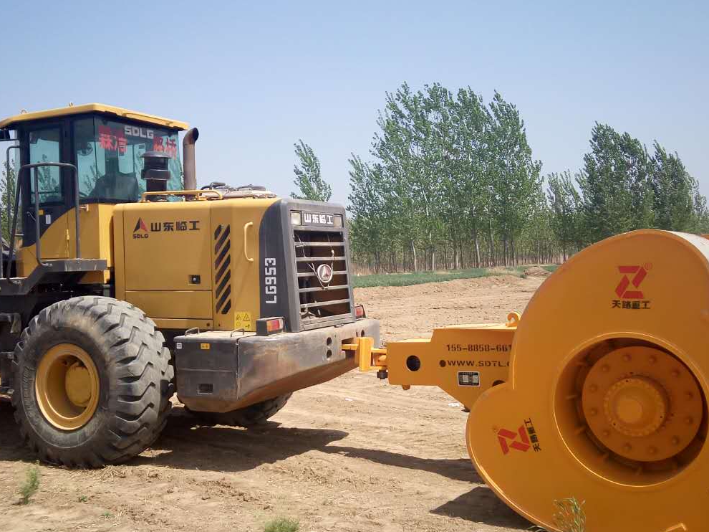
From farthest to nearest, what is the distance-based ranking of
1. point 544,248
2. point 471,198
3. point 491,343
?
point 544,248 → point 471,198 → point 491,343

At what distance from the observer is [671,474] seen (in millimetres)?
4733

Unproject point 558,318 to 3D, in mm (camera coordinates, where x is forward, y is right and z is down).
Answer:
(4971, 1277, 330)

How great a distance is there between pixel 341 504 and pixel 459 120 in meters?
42.6

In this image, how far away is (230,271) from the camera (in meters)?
7.08

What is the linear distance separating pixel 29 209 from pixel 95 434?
2633mm

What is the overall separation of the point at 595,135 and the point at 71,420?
146 ft

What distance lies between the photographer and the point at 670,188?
47244mm

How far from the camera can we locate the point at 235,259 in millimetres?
7051

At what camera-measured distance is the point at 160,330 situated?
750 centimetres

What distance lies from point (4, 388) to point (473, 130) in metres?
41.4

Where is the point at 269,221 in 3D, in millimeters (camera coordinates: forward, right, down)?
(6954, -748, -393)

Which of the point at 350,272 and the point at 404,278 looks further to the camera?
the point at 404,278

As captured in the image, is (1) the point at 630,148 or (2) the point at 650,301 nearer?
(2) the point at 650,301

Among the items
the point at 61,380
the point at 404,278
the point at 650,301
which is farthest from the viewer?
the point at 404,278

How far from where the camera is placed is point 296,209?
713 centimetres

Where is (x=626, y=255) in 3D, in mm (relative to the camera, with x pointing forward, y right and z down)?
(4758, 1618, -61)

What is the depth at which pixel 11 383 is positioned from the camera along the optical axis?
735 cm

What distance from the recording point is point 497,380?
5.99 meters

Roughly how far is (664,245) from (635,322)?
18.8 inches

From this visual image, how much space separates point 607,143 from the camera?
4682 cm

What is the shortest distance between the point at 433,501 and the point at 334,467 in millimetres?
1268
